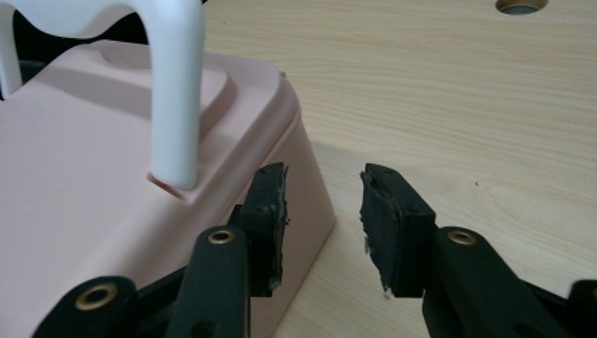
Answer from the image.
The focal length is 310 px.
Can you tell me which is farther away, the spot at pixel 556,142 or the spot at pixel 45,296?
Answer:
The spot at pixel 556,142
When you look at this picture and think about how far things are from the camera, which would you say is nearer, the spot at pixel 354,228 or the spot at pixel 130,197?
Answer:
The spot at pixel 130,197
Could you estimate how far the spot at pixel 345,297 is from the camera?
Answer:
About 217 mm
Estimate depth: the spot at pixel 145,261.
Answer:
About 113 mm
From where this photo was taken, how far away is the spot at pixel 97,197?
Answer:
About 126 mm
